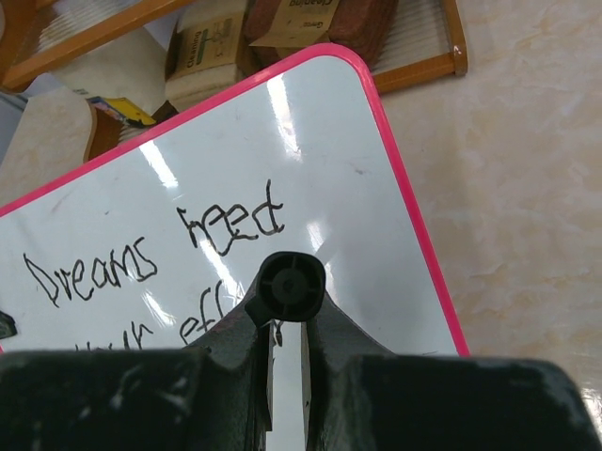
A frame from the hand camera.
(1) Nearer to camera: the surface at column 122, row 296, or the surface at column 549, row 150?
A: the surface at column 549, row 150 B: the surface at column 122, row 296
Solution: B
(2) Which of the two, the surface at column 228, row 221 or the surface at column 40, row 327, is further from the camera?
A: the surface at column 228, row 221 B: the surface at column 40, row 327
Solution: B
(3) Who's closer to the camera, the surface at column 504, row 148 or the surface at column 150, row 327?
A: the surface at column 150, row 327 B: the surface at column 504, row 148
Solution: A
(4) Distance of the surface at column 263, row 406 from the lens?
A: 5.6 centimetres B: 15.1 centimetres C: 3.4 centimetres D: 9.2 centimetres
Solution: D
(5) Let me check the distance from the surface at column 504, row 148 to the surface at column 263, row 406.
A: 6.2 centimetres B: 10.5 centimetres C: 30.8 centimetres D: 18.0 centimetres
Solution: C
